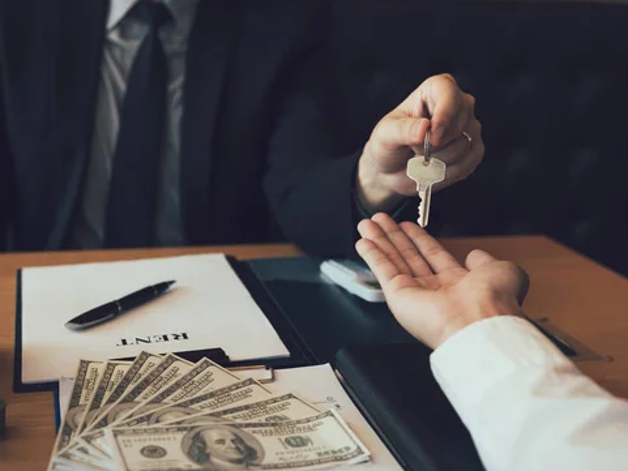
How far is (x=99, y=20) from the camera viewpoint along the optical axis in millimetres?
1302

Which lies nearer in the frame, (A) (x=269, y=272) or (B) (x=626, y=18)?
(A) (x=269, y=272)

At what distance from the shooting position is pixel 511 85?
1872 millimetres

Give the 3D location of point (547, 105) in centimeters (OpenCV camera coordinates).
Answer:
(52, -29, 190)

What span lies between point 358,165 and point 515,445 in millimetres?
558

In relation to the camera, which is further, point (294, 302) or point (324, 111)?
point (324, 111)

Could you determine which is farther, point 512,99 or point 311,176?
point 512,99

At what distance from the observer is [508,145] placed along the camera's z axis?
190 cm

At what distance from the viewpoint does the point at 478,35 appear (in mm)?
1821

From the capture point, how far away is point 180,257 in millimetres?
1052

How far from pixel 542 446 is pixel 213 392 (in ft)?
0.86

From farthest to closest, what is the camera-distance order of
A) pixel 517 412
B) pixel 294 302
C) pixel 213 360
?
pixel 294 302 → pixel 213 360 → pixel 517 412

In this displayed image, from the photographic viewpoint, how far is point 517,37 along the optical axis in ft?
6.05

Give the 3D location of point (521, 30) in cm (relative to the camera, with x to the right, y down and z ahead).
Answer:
(45, -45, 185)

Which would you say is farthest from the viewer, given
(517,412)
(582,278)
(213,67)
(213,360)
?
(213,67)

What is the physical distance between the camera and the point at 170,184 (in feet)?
4.46

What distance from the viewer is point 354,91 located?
5.90ft

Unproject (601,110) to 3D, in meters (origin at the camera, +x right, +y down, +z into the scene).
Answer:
(0.65, -0.28, 1.93)

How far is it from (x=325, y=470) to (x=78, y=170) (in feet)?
2.71

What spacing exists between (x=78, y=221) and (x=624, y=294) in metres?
0.82

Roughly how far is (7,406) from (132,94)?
71 centimetres

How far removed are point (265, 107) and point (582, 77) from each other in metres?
0.89

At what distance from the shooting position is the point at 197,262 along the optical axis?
1.03m
